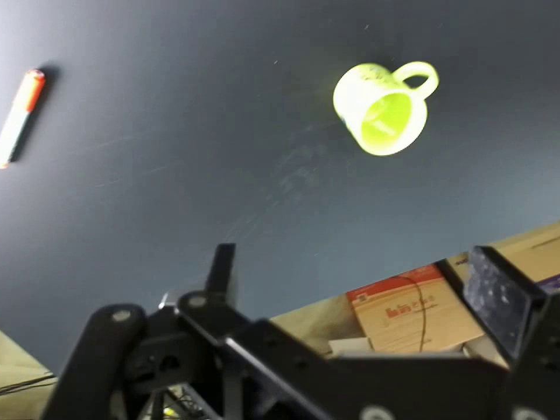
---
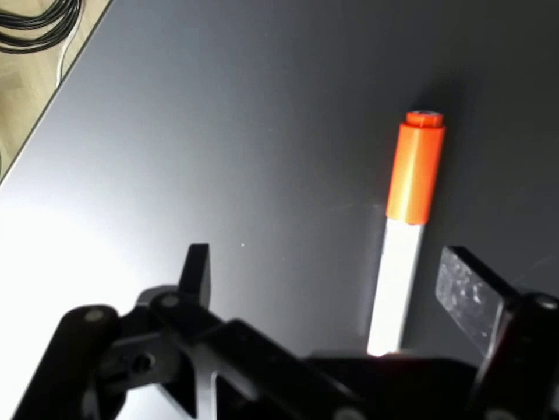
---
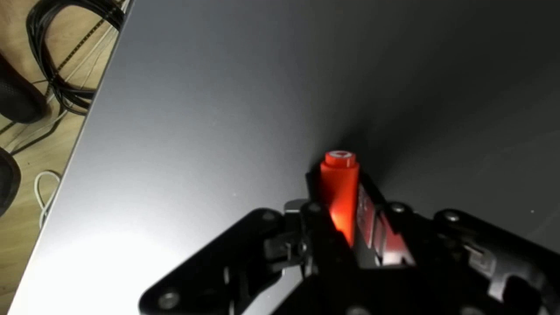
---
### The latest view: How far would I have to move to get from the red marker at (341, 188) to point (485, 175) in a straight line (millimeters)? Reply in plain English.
About 82 mm, straight-line.

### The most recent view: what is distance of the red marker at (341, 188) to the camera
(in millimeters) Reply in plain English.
It's about 154 mm away.

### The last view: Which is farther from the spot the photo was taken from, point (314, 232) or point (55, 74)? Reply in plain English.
Point (55, 74) is deeper.

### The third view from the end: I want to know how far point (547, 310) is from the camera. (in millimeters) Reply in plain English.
Roughly 113 mm.

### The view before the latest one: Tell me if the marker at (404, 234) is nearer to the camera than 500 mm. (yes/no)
yes

